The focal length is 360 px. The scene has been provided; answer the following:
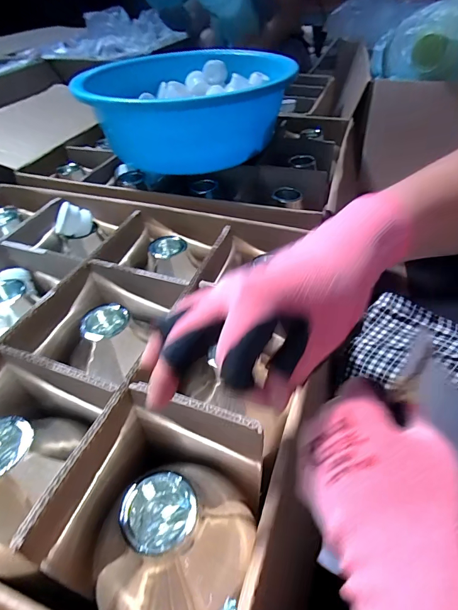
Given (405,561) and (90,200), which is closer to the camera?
(405,561)

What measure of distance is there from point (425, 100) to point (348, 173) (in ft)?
0.719

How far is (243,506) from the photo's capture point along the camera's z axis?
316mm

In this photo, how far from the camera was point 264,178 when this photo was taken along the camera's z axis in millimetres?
645

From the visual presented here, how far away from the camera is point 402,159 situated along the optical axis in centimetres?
81.8

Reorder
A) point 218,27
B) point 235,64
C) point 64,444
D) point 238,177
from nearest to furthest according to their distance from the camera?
point 64,444, point 238,177, point 235,64, point 218,27

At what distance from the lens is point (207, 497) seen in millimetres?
291

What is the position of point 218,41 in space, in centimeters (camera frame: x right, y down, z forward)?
(-3.8, -96.0, 129.3)

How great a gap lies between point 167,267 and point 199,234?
0.088 metres

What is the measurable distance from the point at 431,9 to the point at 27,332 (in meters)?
0.968

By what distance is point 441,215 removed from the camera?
226 millimetres

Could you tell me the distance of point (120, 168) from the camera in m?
0.692

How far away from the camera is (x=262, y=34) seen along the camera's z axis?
1.272 m

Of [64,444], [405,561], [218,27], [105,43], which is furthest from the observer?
[218,27]

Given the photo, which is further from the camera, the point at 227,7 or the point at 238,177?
the point at 227,7

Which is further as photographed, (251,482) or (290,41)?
(290,41)

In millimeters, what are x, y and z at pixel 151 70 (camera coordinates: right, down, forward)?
(-152, -462, 700)

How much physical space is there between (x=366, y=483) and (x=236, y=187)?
1.847 feet

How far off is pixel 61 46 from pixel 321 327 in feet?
4.953

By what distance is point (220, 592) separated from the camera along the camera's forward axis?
0.265 metres

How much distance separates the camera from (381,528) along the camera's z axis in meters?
0.152

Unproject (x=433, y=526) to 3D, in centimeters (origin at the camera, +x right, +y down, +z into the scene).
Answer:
(8.4, 9.1, 14.6)

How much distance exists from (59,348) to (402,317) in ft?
1.298
